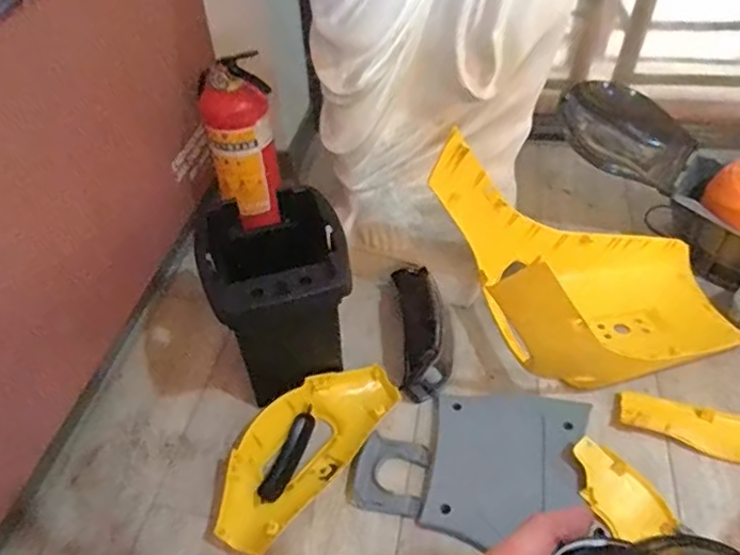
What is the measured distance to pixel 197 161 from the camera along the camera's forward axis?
1281 millimetres

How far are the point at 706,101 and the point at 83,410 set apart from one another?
5.106 ft

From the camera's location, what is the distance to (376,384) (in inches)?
40.95

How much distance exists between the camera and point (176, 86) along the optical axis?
1.230 meters

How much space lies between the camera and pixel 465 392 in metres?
1.070

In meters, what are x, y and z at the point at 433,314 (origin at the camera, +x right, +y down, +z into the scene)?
(0.107, 0.065, 1.056)

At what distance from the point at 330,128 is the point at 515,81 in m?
0.330

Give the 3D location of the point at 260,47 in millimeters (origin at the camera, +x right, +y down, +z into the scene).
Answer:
(-243, -505, 1309)

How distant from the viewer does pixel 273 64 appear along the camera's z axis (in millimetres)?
1323

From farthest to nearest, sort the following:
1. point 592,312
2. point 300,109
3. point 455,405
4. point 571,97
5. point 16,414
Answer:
1. point 300,109
2. point 571,97
3. point 592,312
4. point 455,405
5. point 16,414

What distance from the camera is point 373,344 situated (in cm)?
125.0

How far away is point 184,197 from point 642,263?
3.097 ft

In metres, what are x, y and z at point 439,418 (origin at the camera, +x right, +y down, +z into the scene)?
(0.116, 0.242, 1.036)

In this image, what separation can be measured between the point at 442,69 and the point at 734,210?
0.594m

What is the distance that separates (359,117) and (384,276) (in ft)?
1.072

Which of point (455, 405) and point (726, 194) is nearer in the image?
point (455, 405)

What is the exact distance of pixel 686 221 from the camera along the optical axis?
4.058 ft

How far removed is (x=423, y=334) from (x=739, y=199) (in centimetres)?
63.6

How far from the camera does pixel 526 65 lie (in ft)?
3.402

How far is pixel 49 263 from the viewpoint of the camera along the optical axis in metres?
0.873

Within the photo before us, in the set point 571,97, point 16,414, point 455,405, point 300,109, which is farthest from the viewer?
point 300,109

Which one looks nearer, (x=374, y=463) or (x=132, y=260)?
(x=374, y=463)

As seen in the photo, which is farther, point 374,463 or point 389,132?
point 389,132
